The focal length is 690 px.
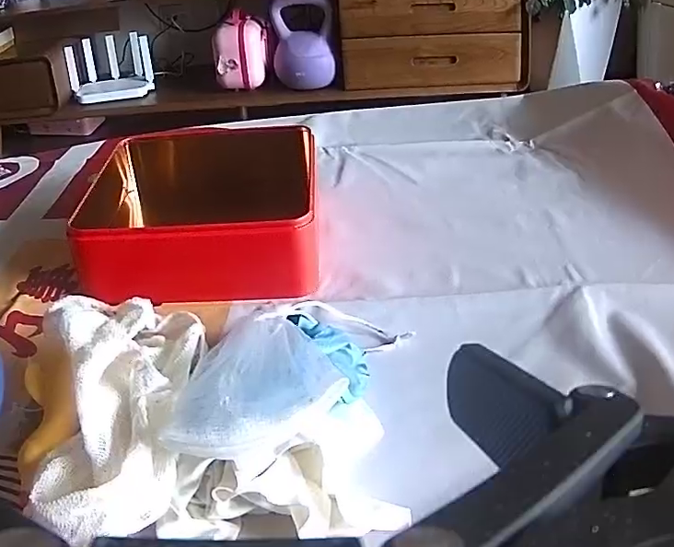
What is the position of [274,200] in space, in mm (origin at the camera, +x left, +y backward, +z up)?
(57, -628, 67)

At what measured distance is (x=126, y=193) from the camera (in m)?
0.609

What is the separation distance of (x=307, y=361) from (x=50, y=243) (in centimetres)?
33.3

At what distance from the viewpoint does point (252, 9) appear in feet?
5.948

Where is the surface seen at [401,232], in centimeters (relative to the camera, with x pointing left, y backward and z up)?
(-5.3, -56.0, 3.3)

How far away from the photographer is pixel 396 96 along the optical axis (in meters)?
1.827

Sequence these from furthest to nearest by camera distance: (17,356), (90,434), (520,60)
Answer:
(520,60) > (17,356) > (90,434)

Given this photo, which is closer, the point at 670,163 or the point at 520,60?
the point at 670,163

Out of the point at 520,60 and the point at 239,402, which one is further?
the point at 520,60

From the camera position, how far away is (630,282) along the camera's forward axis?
1.574 feet

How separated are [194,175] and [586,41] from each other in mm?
1494

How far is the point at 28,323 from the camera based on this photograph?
46.3cm

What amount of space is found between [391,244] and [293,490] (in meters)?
0.280

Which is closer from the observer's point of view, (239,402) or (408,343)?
(239,402)

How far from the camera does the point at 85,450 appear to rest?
1.014 feet

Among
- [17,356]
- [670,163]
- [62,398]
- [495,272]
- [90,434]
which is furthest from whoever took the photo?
[670,163]

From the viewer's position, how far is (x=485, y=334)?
439mm

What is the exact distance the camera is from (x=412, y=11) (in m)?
1.694

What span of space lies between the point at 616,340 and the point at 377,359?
0.515 ft

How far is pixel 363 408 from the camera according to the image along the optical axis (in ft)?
1.265

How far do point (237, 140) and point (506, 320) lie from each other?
30.1 cm

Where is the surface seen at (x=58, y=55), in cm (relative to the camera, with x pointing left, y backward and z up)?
(79.4, -178.6, 62.1)

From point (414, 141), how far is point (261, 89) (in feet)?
4.033
